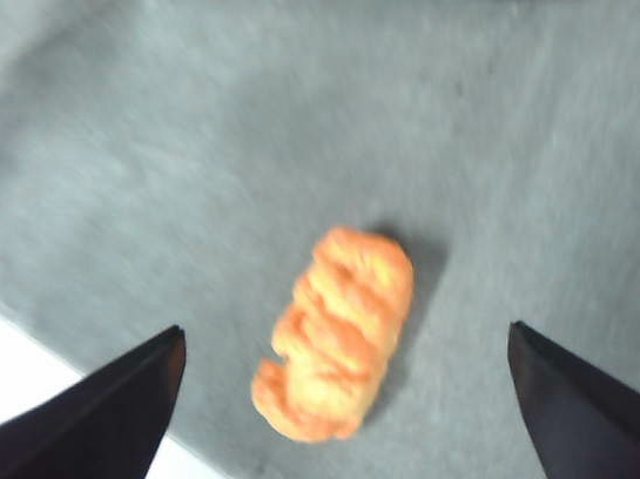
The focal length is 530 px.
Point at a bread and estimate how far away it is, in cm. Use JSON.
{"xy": [335, 338], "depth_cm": 25.4}
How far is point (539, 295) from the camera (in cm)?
26.2
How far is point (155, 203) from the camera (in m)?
0.377
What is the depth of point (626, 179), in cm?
26.3
